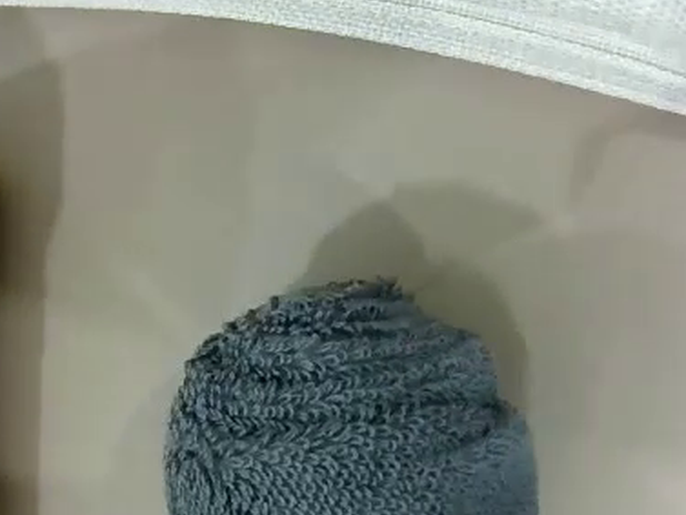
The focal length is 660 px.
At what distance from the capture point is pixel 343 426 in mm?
91

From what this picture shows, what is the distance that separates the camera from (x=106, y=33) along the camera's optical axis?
6.62 inches

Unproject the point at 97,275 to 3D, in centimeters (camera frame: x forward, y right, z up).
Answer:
(17.9, -7.0, -0.4)

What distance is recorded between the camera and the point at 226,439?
0.09 meters

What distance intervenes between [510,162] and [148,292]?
101 mm

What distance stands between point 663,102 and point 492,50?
3.9cm

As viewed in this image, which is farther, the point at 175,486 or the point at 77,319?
the point at 77,319

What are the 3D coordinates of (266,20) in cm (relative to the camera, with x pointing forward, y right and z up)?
(15.0, -1.8, 5.6)

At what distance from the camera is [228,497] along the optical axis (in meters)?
0.09

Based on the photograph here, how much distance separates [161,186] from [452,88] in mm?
79

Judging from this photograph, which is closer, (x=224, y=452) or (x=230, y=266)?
(x=224, y=452)

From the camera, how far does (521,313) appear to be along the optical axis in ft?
0.51

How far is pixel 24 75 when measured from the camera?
0.579 feet

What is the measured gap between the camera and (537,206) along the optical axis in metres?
0.15

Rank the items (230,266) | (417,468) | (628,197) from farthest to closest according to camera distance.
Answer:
1. (230,266)
2. (628,197)
3. (417,468)

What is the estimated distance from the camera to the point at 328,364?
0.10 metres

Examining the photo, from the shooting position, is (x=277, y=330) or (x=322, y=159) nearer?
(x=277, y=330)

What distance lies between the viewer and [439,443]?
9.2 centimetres

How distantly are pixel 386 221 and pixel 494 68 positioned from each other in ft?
0.15

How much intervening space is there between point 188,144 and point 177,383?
0.210ft

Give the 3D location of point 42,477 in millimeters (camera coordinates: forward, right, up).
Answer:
(197, -101, -72)

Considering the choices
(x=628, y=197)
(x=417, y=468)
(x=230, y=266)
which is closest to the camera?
(x=417, y=468)
